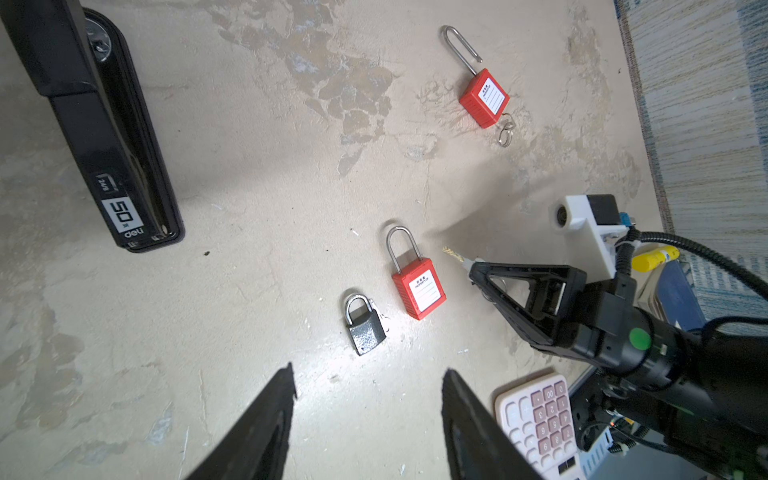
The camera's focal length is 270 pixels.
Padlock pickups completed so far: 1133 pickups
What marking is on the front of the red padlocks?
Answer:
a white label with dark print
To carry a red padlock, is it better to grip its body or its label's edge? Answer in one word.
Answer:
body
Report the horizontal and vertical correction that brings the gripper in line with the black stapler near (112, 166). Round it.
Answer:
left 6 in and up 2 in
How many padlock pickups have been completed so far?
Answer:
1133 pickups
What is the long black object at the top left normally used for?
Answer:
stapling papers together
